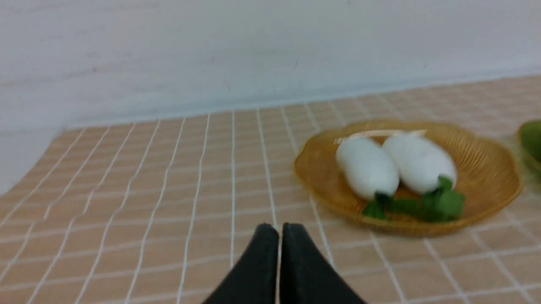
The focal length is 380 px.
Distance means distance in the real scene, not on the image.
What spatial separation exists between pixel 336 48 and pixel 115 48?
1.159ft

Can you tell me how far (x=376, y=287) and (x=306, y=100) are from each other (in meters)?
0.369

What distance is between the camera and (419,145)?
0.394m

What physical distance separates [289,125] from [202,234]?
22.6 centimetres

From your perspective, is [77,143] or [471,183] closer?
[471,183]

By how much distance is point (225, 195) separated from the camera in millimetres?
398

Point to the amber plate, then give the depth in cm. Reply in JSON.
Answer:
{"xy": [486, 168], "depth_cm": 38.5}

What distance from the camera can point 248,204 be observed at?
382 mm

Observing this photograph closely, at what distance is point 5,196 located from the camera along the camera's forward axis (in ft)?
1.426

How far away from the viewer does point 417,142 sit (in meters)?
0.400

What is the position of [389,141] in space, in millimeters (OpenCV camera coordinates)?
(128, -17, 417)

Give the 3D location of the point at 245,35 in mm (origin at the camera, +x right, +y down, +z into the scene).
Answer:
(-42, -194, 609)

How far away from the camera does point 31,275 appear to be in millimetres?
326

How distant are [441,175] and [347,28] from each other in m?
0.345

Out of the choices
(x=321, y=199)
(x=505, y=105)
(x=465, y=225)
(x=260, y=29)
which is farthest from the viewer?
(x=260, y=29)

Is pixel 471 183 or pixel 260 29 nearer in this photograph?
pixel 471 183

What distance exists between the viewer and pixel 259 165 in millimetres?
441

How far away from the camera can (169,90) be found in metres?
0.640
